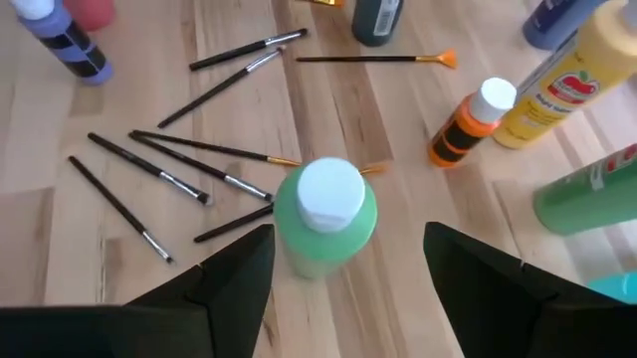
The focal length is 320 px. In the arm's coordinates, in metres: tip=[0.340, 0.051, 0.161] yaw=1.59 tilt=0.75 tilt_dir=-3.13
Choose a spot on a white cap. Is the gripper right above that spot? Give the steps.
White cap: at (323, 215)
Spot straight below the gripper: (347, 253)
Offset right in the picture ≈ -0.011 m
Offset up in the picture ≈ 0.011 m
Picture right, in the arm's axes = (cos(yaw), sin(yaw)) = (cos(1.59), sin(1.59)) = (-0.019, 1.000)
Picture up, in the arm's axes = (-sin(yaw), cos(yaw)) = (-1.000, -0.019)
Move = offset right · picture right + offset up · picture up = -0.011 · (-0.019, 1.000) + 0.011 · (-1.000, -0.019) = (-0.011, -0.011) m
New position = tip + move = (0.340, 0.051) + (-0.011, -0.011) = (0.329, 0.040) m
Distance to move = √((-0.011)² + (-0.011)²) = 0.016 m
Lined up (within 0.02 m)? 0.016 < 0.02, so yes
